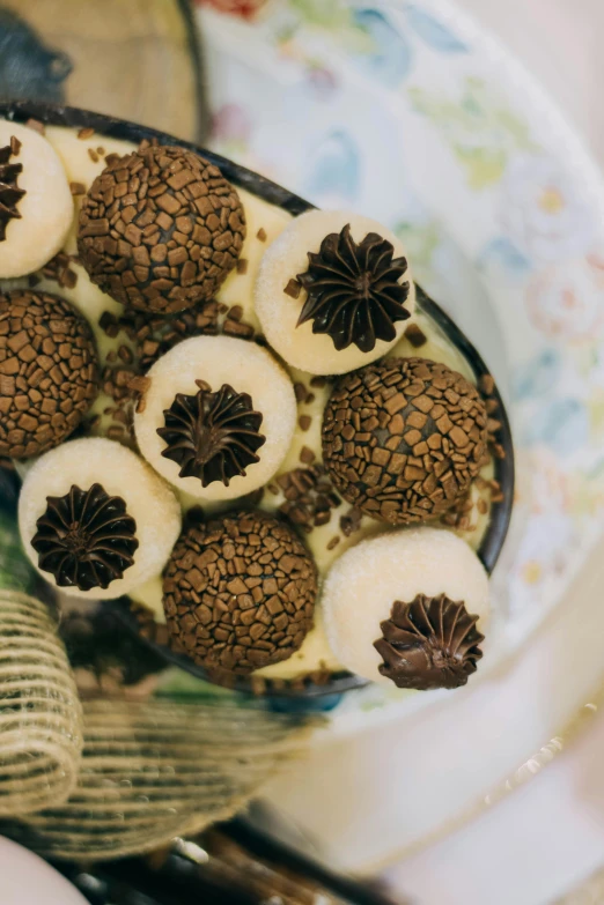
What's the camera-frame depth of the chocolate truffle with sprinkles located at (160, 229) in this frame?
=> 6 in.
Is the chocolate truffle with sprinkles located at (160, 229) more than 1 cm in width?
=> Yes.
